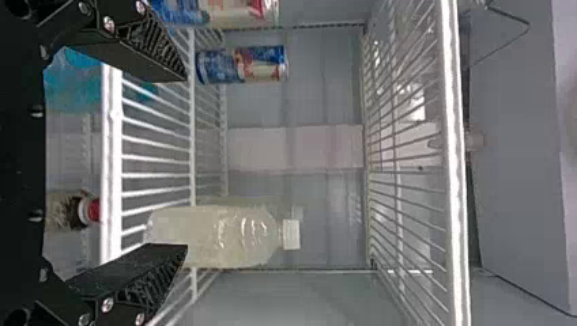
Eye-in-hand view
<question>Estimate how far from the lens the surface at <323, 154> is.</question>
<answer>Approximately 57.5 centimetres</answer>
<question>Estimate how far from the lens the white cap at <290, 234> is.</question>
<answer>Approximately 30.0 centimetres</answer>
<question>Estimate how far from the lens the surface at <339, 247> is.</question>
<answer>Approximately 58.0 centimetres</answer>
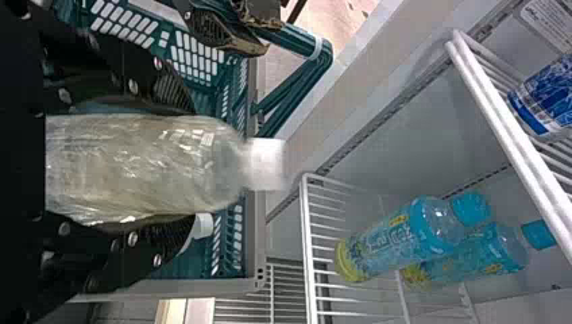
<question>Estimate how far from the lens the surface at <522, 33> is.</question>
<answer>Approximately 29.6 centimetres</answer>
<question>Estimate how far from the lens the surface at <381, 107> is.</question>
<answer>Approximately 37.4 centimetres</answer>
<question>Estimate how far from the lens the surface at <355, 143> is.</question>
<answer>Approximately 43.6 centimetres</answer>
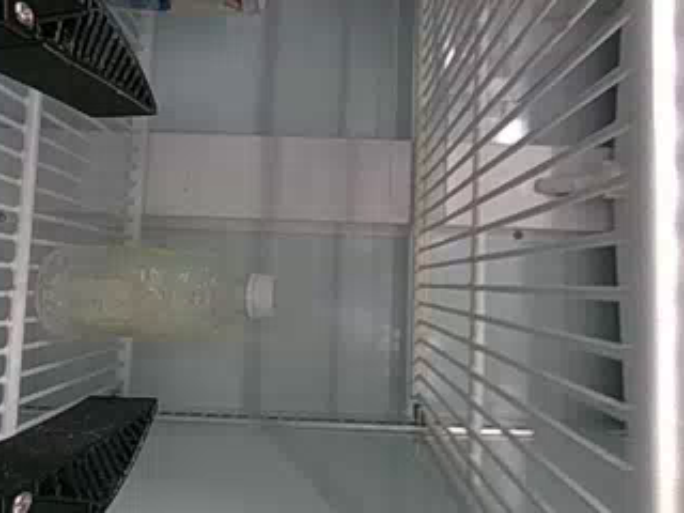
<question>Estimate how far from the lens the surface at <407, 268> is.</question>
<answer>Approximately 47.0 centimetres</answer>
<question>Estimate how far from the lens the shelf at <20, 321> is.</question>
<answer>Approximately 27.2 centimetres</answer>
<question>Estimate how far from the lens the surface at <184, 95> is.</question>
<answer>Approximately 47.0 centimetres</answer>
